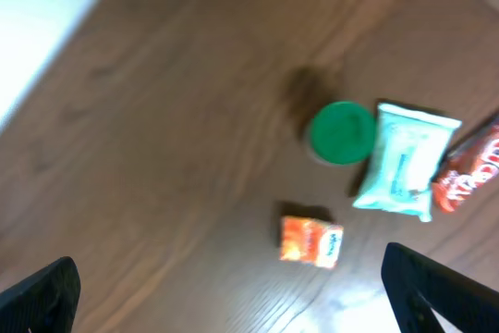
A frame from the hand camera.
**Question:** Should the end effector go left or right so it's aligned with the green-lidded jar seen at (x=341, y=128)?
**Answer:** The side of the gripper that the green-lidded jar seen at (x=341, y=128) is on is the right.

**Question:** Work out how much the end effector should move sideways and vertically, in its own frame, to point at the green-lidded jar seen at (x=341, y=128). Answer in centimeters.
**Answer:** The in-plane displacement from the gripper axis to the green-lidded jar seen at (x=341, y=128) amounts to 12.1 cm to the right and 2.2 cm down.

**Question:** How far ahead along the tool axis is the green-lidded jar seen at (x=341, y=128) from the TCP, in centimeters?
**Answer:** The remaining forward travel before the fingers are even with the green-lidded jar seen at (x=341, y=128) is 22.7 cm.

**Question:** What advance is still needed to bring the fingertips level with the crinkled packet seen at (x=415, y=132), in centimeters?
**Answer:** The remaining forward travel before the fingers are even with the crinkled packet seen at (x=415, y=132) is 27.0 cm.

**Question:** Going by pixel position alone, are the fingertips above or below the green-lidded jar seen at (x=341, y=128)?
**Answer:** The fingertips appear below the green-lidded jar seen at (x=341, y=128) in the photo.

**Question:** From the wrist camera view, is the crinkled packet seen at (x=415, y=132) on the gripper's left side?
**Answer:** No.

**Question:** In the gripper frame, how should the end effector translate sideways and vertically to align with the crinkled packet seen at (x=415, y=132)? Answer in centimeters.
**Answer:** To line the gripper up with the crinkled packet seen at (x=415, y=132) in its own frame, it should move 22.9 cm to the right and 4.1 cm down.

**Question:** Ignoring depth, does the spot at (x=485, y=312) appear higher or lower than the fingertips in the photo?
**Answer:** The spot at (x=485, y=312) is lower in the photo.

